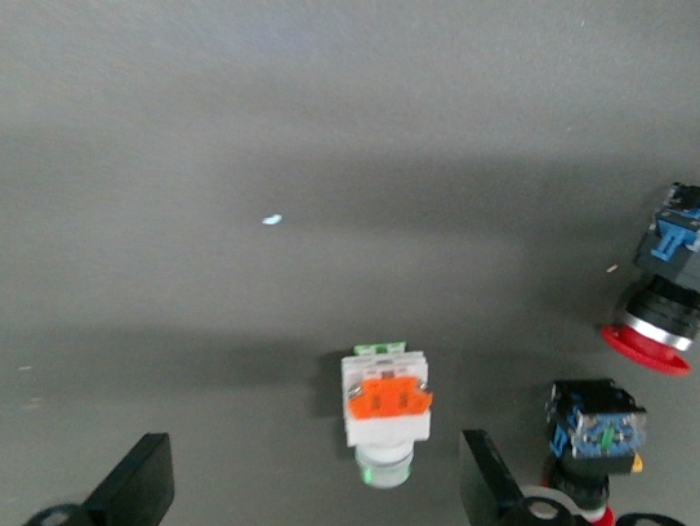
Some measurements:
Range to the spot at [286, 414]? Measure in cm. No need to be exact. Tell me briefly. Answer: Somewhere near 24 cm.
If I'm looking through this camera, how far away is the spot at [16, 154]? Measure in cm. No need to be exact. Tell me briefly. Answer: Around 19 cm.
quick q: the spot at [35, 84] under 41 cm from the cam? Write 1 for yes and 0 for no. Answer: 1
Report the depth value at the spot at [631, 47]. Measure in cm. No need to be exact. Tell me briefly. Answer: Looks like 19 cm.
